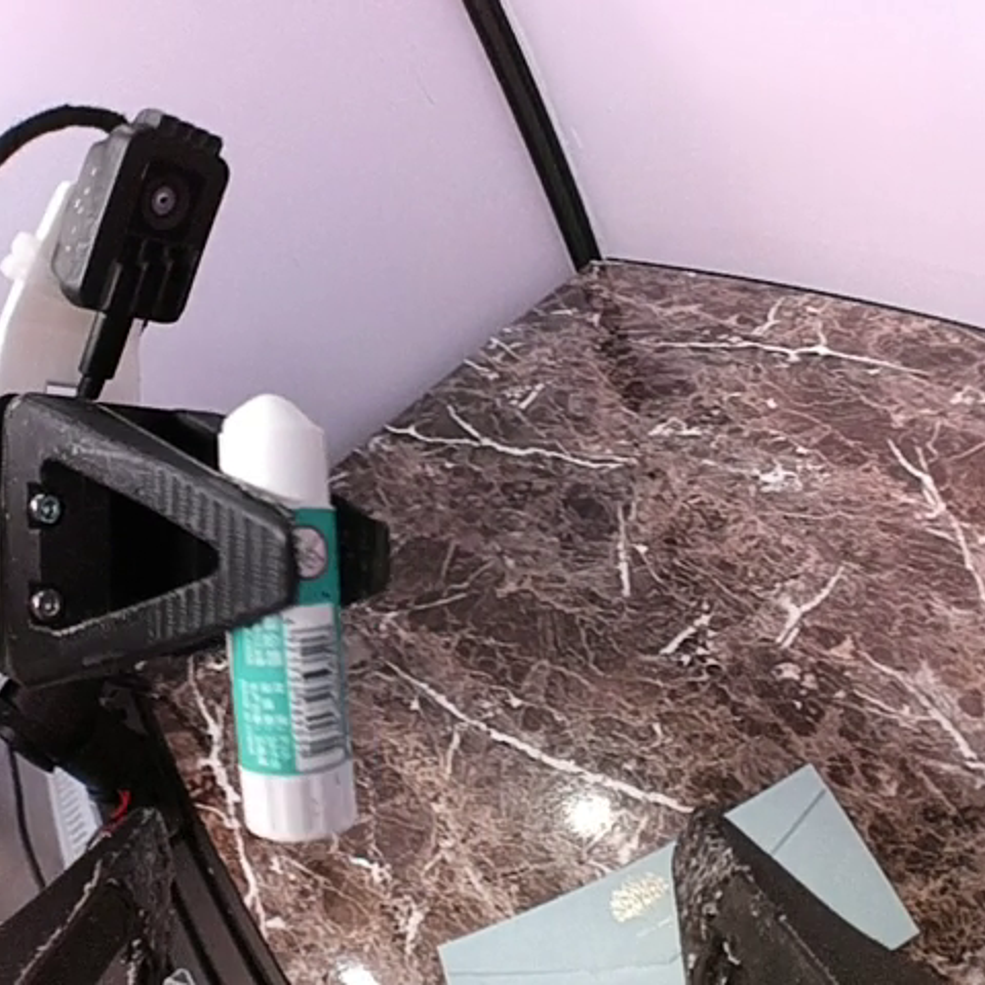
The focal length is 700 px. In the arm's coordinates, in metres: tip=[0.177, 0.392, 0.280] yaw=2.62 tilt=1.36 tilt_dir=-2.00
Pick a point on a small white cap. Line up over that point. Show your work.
Small white cap: at (271, 450)
Spot straight below the gripper: below the image
Error right in the image: about -0.017 m
Error up in the image: about 0.065 m
Image right, in the arm's axes = (cos(yaw), sin(yaw)) = (cos(2.62), sin(2.62)) = (-0.867, 0.498)
Image up, in the arm's axes = (-sin(yaw), cos(yaw)) = (-0.498, -0.867)
Move = error right * image right + error up * image up = -0.017 * (-0.867, 0.498) + 0.065 * (-0.498, -0.867) = (-0.018, -0.065) m
Target = tip + move = (0.177, 0.392) + (-0.018, -0.065) = (0.159, 0.327) m
Length of the move = sqrt((-0.018)^2 + (-0.065)^2) = 0.067 m
Lined up before the move (within 0.02 m)? 0.067 >= 0.02, so no
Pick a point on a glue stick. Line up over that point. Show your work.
Glue stick: at (286, 657)
Spot straight below the gripper: below the image
Error right in the image: about -0.025 m
Error up in the image: about 0.039 m
Image right, in the arm's axes = (cos(yaw), sin(yaw)) = (cos(2.62), sin(2.62)) = (-0.867, 0.498)
Image up, in the arm's axes = (-sin(yaw), cos(yaw)) = (-0.498, -0.867)
Move = error right * image right + error up * image up = -0.025 * (-0.867, 0.498) + 0.039 * (-0.498, -0.867) = (0.002, -0.046) m
Target = tip + move = (0.177, 0.392) + (0.002, -0.046) = (0.179, 0.346) m
Length of the move = sqrt(0.002^2 + (-0.046)^2) = 0.046 m
Lined up before the move (within 0.02 m)? 0.046 >= 0.02, so no
